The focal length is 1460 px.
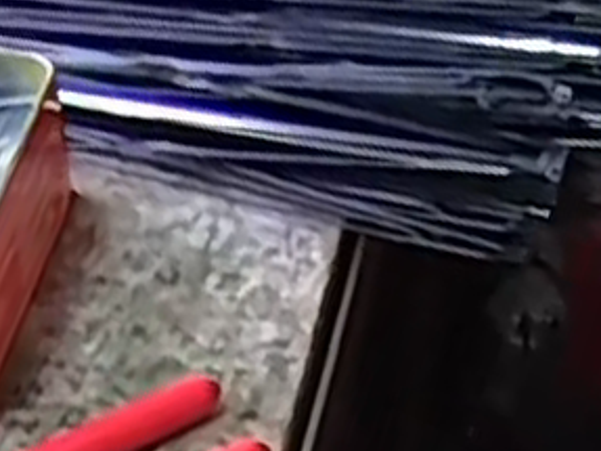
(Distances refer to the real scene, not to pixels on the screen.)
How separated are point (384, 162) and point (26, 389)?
12.5 centimetres

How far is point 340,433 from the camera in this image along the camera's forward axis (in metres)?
1.044

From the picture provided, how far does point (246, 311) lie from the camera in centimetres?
42.1

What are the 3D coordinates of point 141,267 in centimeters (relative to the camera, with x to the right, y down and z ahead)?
(-4.7, 1.2, 43.2)

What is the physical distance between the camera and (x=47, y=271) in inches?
16.92

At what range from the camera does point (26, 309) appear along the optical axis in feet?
1.350

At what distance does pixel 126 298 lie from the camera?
42.4cm

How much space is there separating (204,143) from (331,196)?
4.6cm

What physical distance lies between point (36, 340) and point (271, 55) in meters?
0.125

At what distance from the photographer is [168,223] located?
45.0cm

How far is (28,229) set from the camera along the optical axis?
0.417 meters

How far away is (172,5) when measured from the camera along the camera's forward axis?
509mm

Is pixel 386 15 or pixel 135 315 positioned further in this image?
pixel 386 15

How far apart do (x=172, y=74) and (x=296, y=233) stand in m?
0.073

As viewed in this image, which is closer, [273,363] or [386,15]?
[273,363]

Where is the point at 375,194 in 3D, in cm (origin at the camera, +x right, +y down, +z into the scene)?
(2.2, -0.9, 43.3)

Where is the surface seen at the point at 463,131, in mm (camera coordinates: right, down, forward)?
(48, -28, 437)

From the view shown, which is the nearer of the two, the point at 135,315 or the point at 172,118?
the point at 135,315

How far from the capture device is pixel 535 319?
1.476 metres

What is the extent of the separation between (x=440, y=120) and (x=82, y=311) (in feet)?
0.394

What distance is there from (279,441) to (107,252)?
0.089 meters
